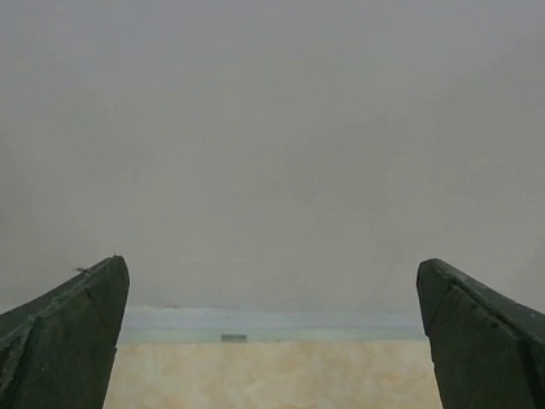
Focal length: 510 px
Point [504, 104] or point [431, 34], farther from camera?
Point [504, 104]
Point [292, 344] is it farther from camera than point [82, 169]? (yes/no)
Yes
what is distance of point [410, 52] to the camera
(Unit: m) Round it.
Around 0.32 meters
